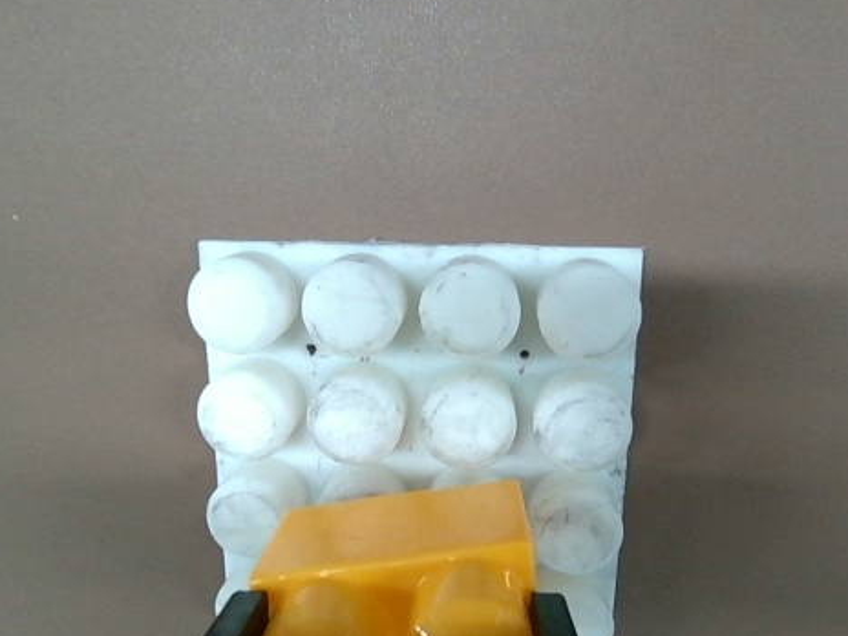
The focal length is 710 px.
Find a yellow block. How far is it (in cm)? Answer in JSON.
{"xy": [395, 618], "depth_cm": 15.5}
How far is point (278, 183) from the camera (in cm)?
20.6
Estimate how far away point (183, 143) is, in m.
0.20
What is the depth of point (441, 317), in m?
0.19
